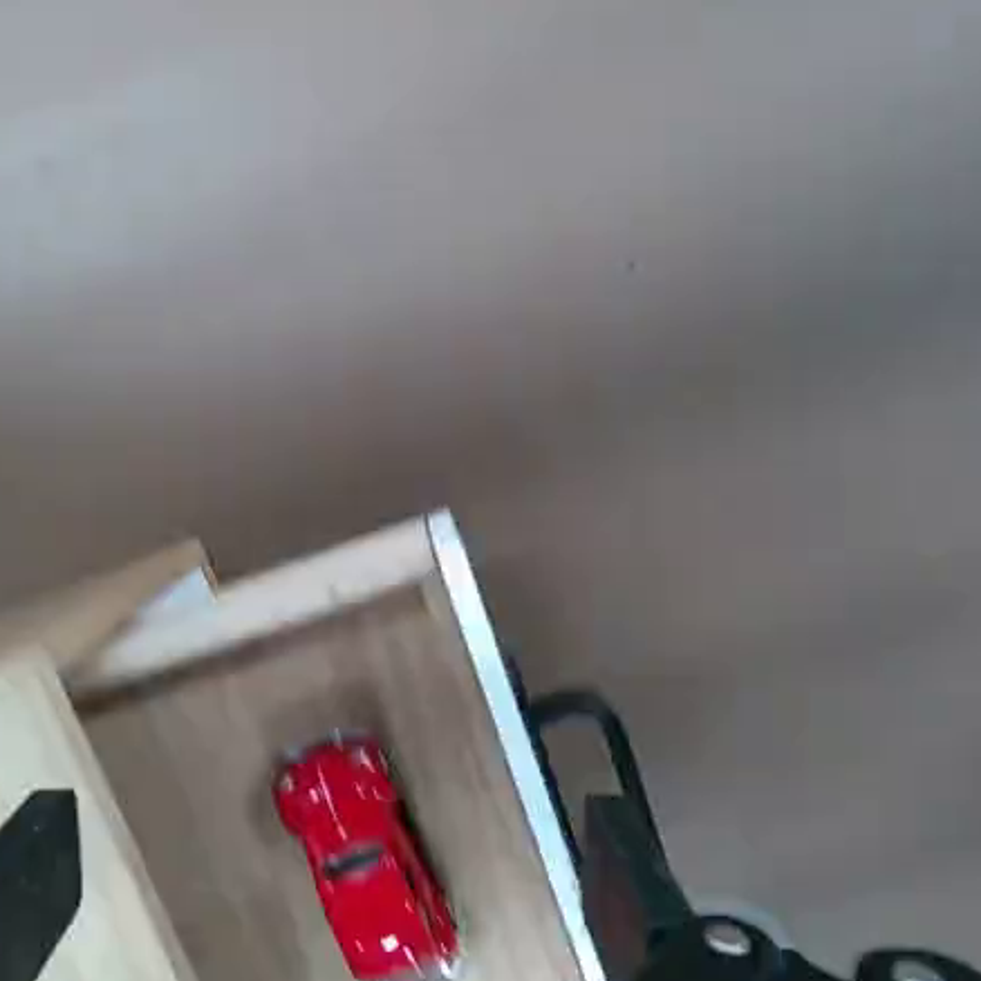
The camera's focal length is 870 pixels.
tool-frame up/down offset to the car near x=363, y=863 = down 10 centimetres
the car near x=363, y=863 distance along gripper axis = 17 centimetres
